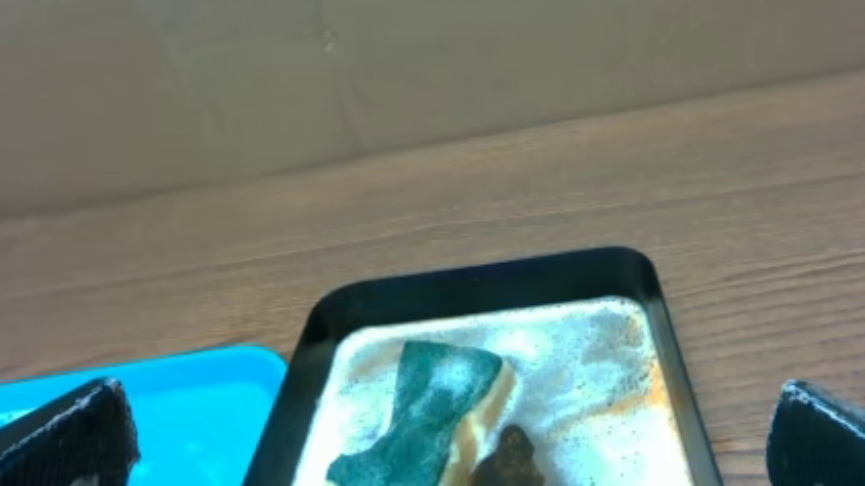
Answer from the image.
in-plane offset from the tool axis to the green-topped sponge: Left by 1 inch, down by 6 inches.
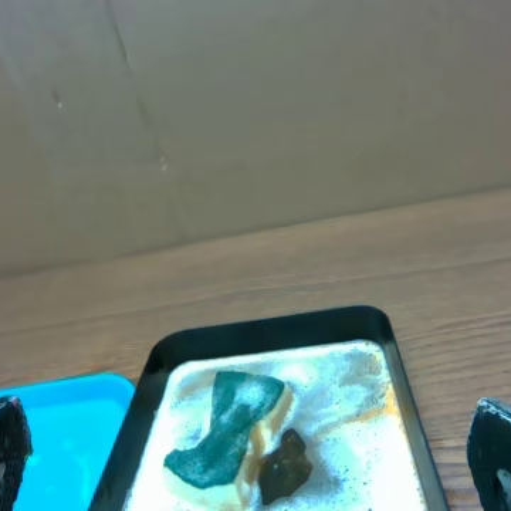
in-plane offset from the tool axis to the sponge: Left by 1 inch, down by 6 inches.
